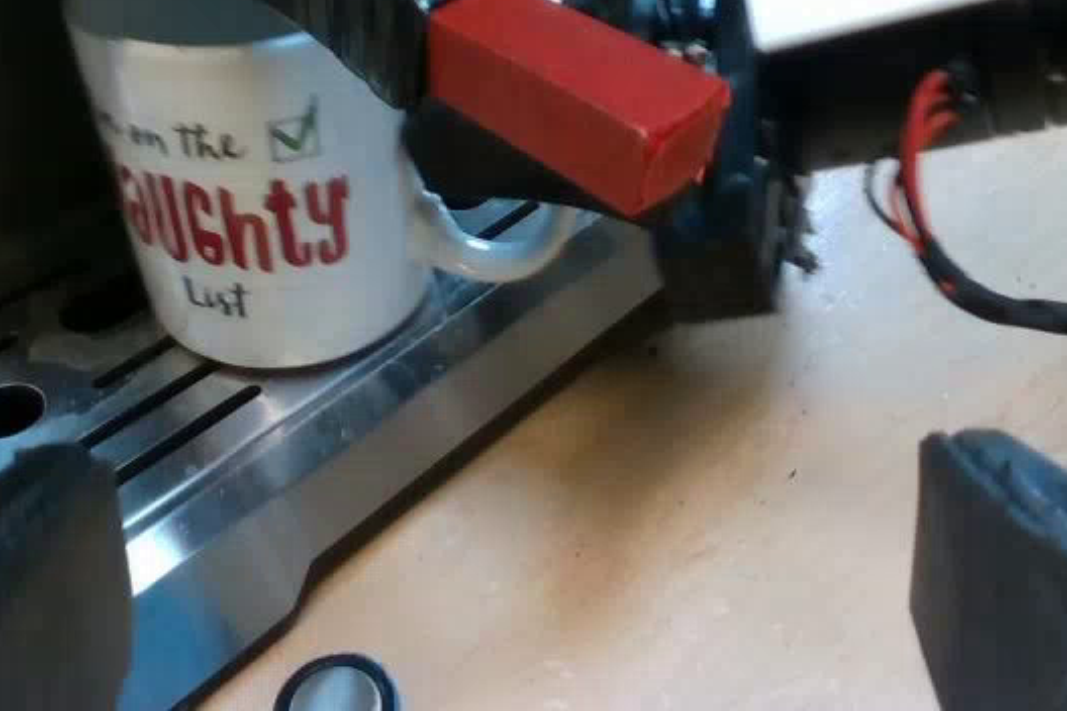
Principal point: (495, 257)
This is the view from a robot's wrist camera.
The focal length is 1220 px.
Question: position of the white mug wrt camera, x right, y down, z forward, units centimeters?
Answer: (-5.0, -0.6, 29.6)

